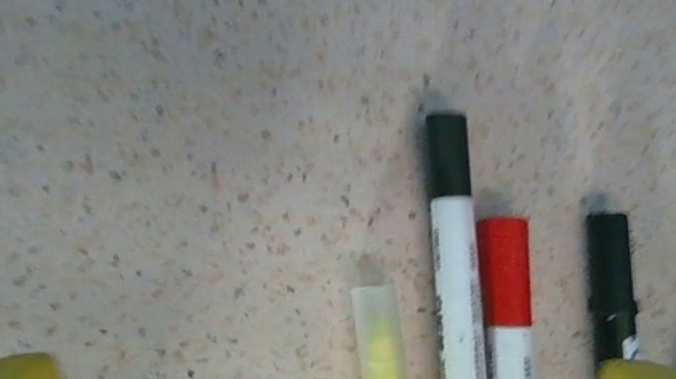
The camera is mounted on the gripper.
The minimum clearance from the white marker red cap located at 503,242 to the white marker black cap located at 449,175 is 1.1 centimeters.
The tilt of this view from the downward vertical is 20 deg.
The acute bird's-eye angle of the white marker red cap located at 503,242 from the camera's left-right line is 90 deg.
